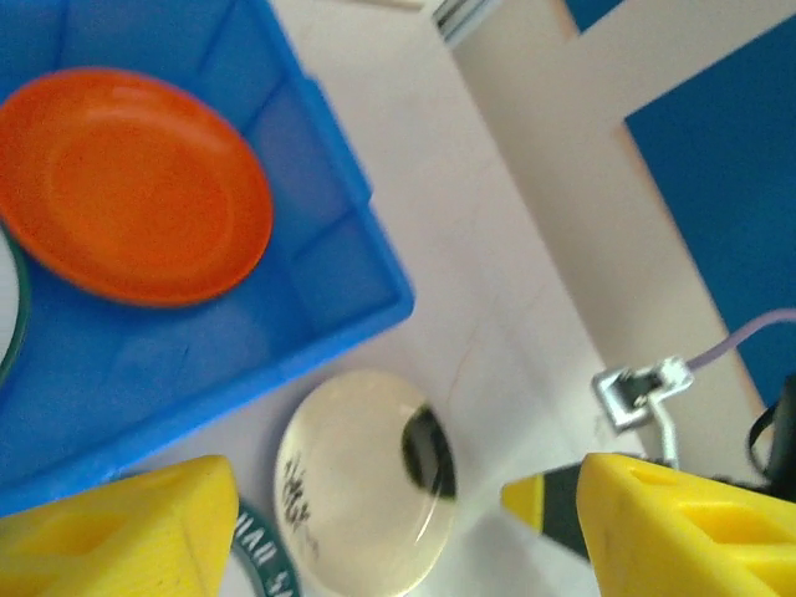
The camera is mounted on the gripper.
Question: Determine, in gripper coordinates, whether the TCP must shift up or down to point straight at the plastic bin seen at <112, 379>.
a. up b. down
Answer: b. down

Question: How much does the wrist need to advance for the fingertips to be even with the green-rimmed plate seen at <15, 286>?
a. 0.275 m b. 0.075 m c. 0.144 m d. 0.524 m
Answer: c. 0.144 m

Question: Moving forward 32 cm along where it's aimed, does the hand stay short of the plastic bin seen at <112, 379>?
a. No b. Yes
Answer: a. No

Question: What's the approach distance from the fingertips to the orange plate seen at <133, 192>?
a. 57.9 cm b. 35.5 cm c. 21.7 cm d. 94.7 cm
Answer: c. 21.7 cm

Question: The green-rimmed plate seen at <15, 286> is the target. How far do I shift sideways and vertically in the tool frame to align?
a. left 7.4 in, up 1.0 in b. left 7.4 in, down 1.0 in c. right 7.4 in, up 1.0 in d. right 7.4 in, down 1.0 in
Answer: b. left 7.4 in, down 1.0 in

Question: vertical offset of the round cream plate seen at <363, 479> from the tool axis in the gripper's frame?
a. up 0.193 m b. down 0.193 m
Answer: b. down 0.193 m

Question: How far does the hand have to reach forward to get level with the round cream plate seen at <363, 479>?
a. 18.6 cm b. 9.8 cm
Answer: a. 18.6 cm

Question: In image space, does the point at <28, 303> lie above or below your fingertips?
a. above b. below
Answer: a. above

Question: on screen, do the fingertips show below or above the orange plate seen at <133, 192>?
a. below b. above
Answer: a. below

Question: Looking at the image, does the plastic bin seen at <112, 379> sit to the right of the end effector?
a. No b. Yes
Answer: a. No

